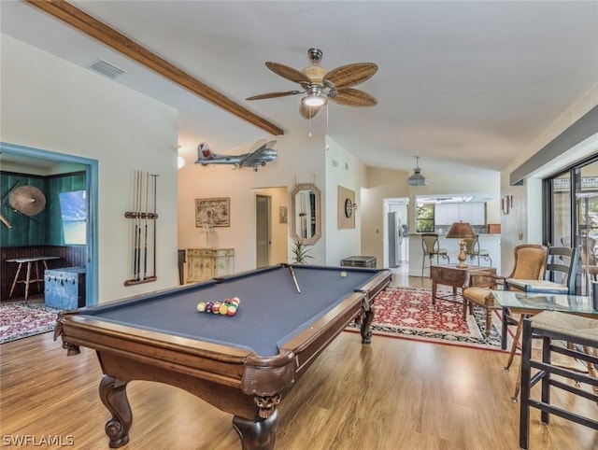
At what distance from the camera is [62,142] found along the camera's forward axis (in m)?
3.38

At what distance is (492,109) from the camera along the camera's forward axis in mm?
3271

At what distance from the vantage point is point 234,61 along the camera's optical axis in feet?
11.0

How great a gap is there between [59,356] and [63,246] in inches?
141

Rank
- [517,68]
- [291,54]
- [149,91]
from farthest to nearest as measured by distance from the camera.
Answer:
[149,91] → [291,54] → [517,68]

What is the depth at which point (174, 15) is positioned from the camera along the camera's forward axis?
261 cm

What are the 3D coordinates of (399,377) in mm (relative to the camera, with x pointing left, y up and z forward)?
(-816, -1241, 2557)

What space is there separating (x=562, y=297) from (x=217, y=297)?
2.64 meters

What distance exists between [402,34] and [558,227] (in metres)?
3.58

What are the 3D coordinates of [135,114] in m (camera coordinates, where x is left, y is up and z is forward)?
(2.18, 1.47, 4.19)

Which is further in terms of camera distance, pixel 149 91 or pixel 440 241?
pixel 440 241

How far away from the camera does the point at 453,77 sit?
2.79 meters

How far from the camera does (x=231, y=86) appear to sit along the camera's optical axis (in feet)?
13.5

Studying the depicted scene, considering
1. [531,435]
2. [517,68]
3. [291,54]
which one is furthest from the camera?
[291,54]

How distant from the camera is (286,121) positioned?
5.61 metres

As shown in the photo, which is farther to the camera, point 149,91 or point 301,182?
point 301,182

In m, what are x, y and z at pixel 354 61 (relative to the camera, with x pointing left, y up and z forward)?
(-0.51, 1.51, 2.91)

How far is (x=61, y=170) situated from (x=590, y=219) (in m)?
7.85

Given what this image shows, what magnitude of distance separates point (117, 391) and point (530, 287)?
330cm

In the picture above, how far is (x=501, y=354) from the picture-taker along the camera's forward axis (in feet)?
9.78

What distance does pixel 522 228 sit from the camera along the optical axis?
4.80 meters

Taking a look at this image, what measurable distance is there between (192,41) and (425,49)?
2.14 m

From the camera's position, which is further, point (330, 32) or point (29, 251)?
point (29, 251)
